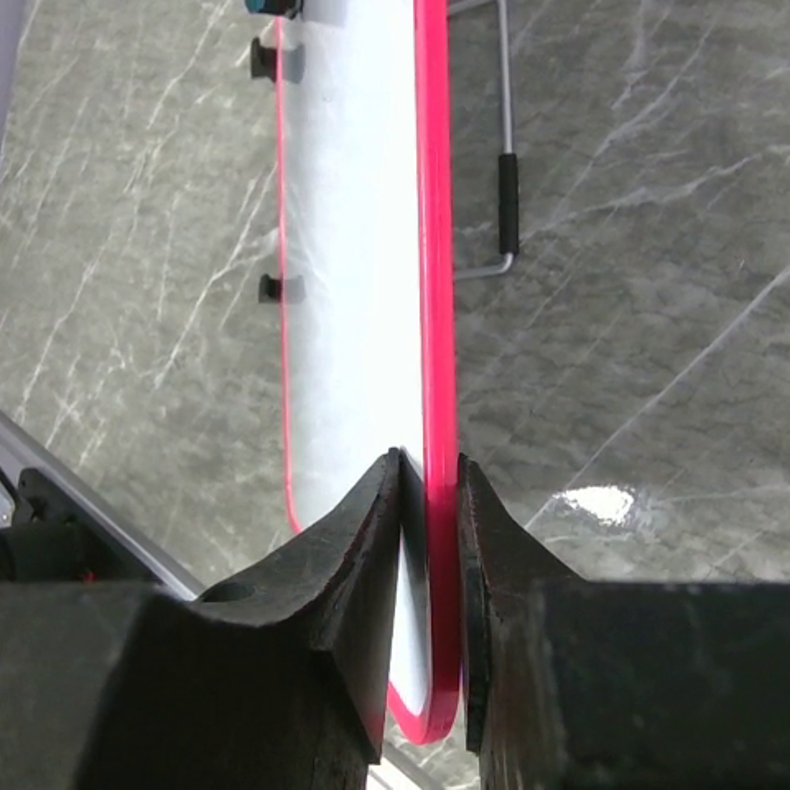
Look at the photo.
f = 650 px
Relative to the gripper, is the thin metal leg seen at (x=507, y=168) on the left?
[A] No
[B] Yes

A

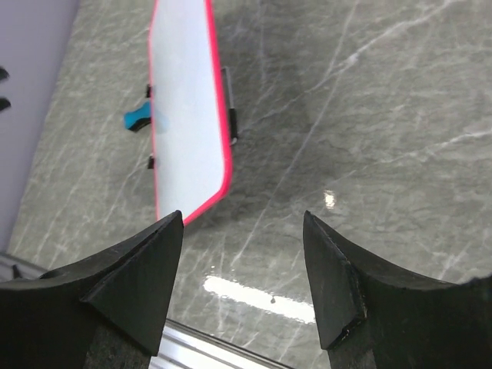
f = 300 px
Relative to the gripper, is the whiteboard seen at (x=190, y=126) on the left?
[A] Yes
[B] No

A

